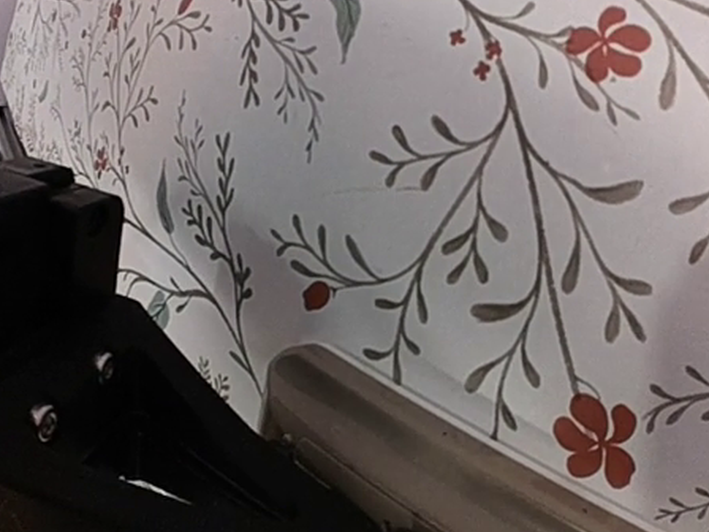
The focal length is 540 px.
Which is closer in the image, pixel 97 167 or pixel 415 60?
pixel 415 60

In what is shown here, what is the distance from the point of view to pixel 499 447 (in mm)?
105

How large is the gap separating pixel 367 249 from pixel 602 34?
7.1 cm

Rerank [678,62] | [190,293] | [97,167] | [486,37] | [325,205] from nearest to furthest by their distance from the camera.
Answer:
1. [678,62]
2. [486,37]
3. [325,205]
4. [190,293]
5. [97,167]

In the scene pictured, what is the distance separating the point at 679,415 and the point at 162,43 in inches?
8.48

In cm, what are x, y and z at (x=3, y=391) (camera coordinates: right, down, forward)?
(-6.1, 2.1, 7.8)

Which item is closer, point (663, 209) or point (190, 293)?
point (663, 209)

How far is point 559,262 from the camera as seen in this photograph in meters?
0.095

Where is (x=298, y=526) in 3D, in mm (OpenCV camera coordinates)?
(-11, 47, 90)

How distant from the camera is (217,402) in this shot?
4.29 inches

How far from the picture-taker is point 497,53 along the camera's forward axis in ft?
0.334

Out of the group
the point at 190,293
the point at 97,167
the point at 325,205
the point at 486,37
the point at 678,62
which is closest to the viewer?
the point at 678,62

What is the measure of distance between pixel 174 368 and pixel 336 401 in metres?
0.035

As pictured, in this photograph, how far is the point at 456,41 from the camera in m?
0.108

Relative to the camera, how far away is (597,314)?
9.0 centimetres

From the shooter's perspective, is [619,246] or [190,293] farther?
[190,293]

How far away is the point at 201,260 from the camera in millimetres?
178

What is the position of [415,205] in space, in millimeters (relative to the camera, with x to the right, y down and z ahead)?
(13, -13, 117)

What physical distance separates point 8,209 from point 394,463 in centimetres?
8.8

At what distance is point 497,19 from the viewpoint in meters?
0.101

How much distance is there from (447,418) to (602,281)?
0.046 metres

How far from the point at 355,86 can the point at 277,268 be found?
0.178ft

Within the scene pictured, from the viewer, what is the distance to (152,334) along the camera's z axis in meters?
0.115
